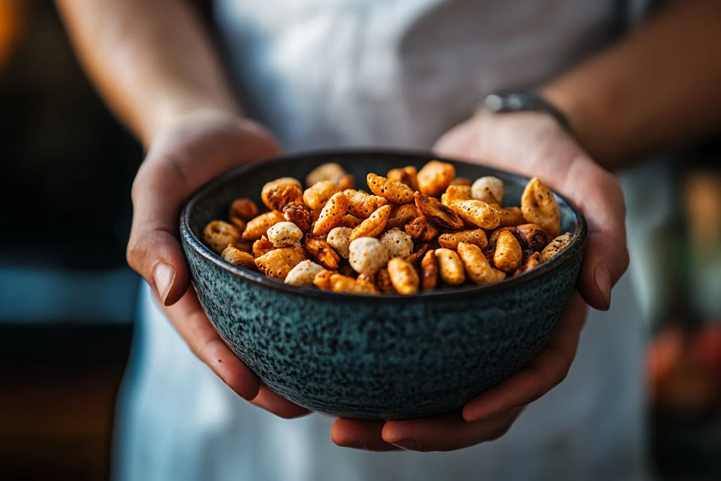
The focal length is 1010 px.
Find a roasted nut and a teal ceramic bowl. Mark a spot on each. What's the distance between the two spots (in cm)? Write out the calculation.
Roasted nut: pixel (541, 207), depth ~ 44.6 cm
Teal ceramic bowl: pixel (376, 327), depth ~ 36.8 cm
Difference across the image ~ 8.8 cm
Depth difference = 44.6 - 36.8 = 7.8 cm
Straight-line distance = sqrt(difference across the image**2 + depth difference**2) = sqrt(8.8**2 + 7.8**2) = 11.8 cm
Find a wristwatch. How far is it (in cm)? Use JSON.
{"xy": [524, 105], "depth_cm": 55.9}
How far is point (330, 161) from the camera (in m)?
0.511
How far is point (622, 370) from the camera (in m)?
0.627
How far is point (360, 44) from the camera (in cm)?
58.4
